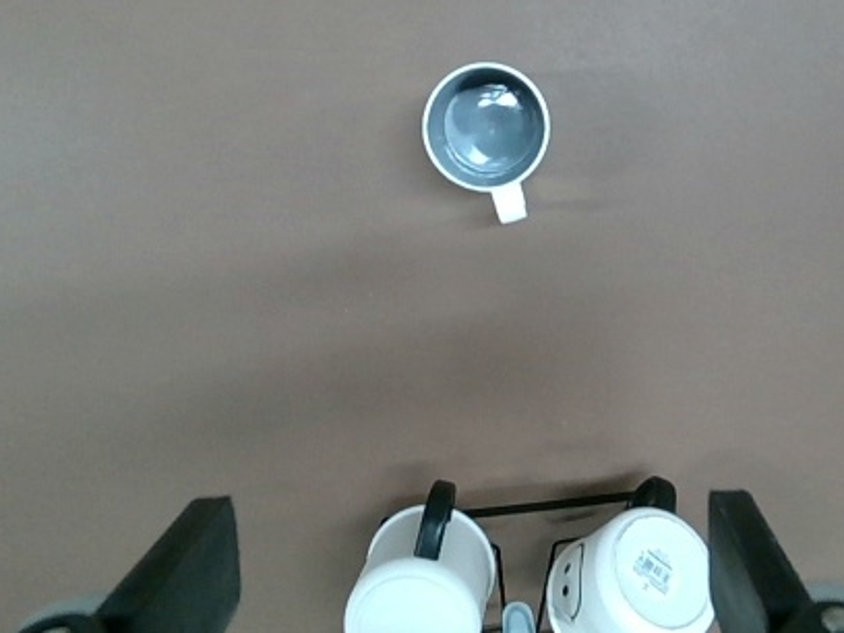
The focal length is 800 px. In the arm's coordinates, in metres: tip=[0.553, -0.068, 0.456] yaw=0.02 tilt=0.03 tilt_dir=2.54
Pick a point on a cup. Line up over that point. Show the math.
Cup: pixel (487, 114)
Spot straight below the gripper: (523, 236)
Offset right in the image ≈ -0.024 m
Offset up in the image ≈ 0.093 m
Image right, in the arm's axes = (cos(yaw), sin(yaw)) = (cos(0.02), sin(0.02)) = (1.000, 0.020)
Image up, in the arm's axes = (-sin(yaw), cos(yaw)) = (-0.020, 1.000)
Move = offset right × image right + offset up × image up = -0.024 × (1.000, 0.020) + 0.093 × (-0.020, 1.000) = (-0.026, 0.093) m
Goal = tip + move = (0.553, -0.068) + (-0.026, 0.093) = (0.527, 0.025) m
Length of the move = √((-0.026)² + 0.093²) = 0.097 m
Already lined up (within 0.02 m)? 0.097 ≥ 0.02, so no
